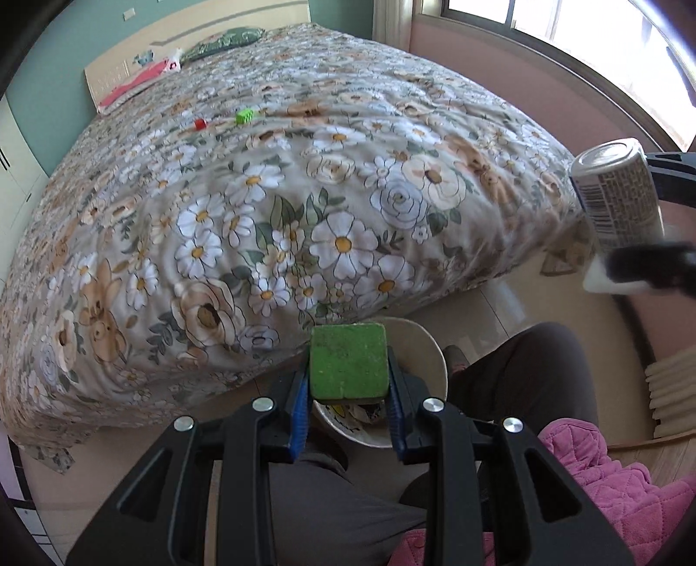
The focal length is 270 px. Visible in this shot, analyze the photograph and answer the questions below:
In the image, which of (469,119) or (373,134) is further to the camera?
(469,119)

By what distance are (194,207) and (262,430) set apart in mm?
344

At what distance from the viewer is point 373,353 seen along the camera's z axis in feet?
0.32

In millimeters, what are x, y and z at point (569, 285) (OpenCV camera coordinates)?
(936, -15, 860)

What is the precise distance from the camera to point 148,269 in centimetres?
26.4

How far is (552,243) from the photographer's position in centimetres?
47.8

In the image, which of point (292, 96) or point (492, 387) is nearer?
point (492, 387)

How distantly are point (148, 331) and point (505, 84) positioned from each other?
66.89 inches

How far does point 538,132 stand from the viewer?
43.2 centimetres

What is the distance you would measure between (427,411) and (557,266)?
78.7 cm

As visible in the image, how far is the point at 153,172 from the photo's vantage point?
37.4 cm

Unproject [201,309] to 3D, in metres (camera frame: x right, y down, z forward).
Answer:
(-0.170, 0.023, 0.268)

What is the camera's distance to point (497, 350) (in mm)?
455

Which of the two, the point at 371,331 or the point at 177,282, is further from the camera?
the point at 177,282

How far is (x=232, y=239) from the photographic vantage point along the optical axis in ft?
0.92

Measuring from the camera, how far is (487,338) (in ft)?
2.52

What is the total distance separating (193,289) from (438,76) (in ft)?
2.56

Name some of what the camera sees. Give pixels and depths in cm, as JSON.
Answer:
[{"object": "bin", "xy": [429, 348], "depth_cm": 50.0}, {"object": "green block", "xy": [348, 361], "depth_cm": 9.6}]
